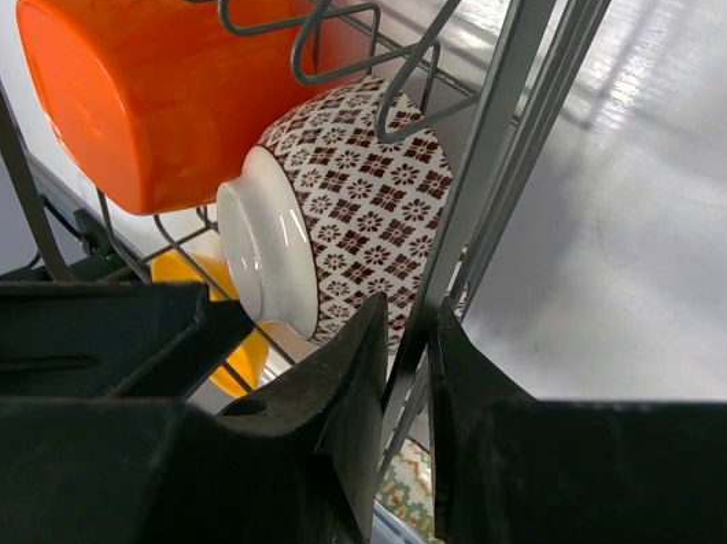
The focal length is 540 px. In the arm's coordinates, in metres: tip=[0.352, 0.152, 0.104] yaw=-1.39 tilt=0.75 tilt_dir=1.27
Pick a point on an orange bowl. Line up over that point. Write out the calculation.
Orange bowl: at (158, 99)
Spot straight below the gripper: (562, 192)
Gap right in the picture ≈ -0.115 m
Gap up in the picture ≈ 0.036 m
Picture right, in the arm's axes = (cos(yaw), sin(yaw)) = (cos(-1.39), sin(-1.39)) = (0.180, -0.984)
Picture up, in the arm's axes = (-sin(yaw), cos(yaw)) = (0.984, 0.180)
Move = gap right * picture right + gap up * picture up = -0.115 * (0.180, -0.984) + 0.036 * (0.984, 0.180) = (0.015, 0.120) m
Target = tip + move = (0.352, 0.152) + (0.015, 0.120) = (0.367, 0.272) m
Length of the move = sqrt(0.015^2 + 0.120^2) = 0.121 m
Already lined up (within 0.02 m)? 0.121 >= 0.02, so no
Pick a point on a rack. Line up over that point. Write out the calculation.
Rack: at (490, 133)
Spot straight below the gripper: (562, 192)
Gap right in the picture ≈ 0.027 m (measured parallel to the ground, though from here the point appears left of the landing spot)
Gap up in the picture ≈ 0.058 m
Picture right, in the arm's axes = (cos(yaw), sin(yaw)) = (cos(-1.39), sin(-1.39)) = (0.180, -0.984)
Picture up, in the arm's axes = (-sin(yaw), cos(yaw)) = (0.984, 0.180)
Move = gap right * picture right + gap up * picture up = 0.027 * (0.180, -0.984) + 0.058 * (0.984, 0.180) = (0.062, -0.016) m
Target = tip + move = (0.352, 0.152) + (0.062, -0.016) = (0.414, 0.136) m
Length of the move = sqrt(0.062^2 + (-0.016)^2) = 0.064 m
Already lined up (within 0.02 m)? 0.064 >= 0.02, so no
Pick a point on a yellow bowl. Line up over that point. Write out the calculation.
Yellow bowl: at (170, 266)
Spot straight below the gripper: (562, 192)
Gap right in the picture ≈ -0.293 m
Gap up in the picture ≈ -0.142 m
Picture right, in the arm's axes = (cos(yaw), sin(yaw)) = (cos(-1.39), sin(-1.39)) = (0.180, -0.984)
Picture up, in the arm's axes = (-sin(yaw), cos(yaw)) = (0.984, 0.180)
Move = gap right * picture right + gap up * picture up = -0.293 * (0.180, -0.984) + (-0.142) * (0.984, 0.180) = (-0.192, 0.263) m
Target = tip + move = (0.352, 0.152) + (-0.192, 0.263) = (0.160, 0.415) m
Length of the move = sqrt((-0.192)^2 + 0.263^2) = 0.326 m
Already lined up (within 0.02 m)? 0.326 >= 0.02, so no
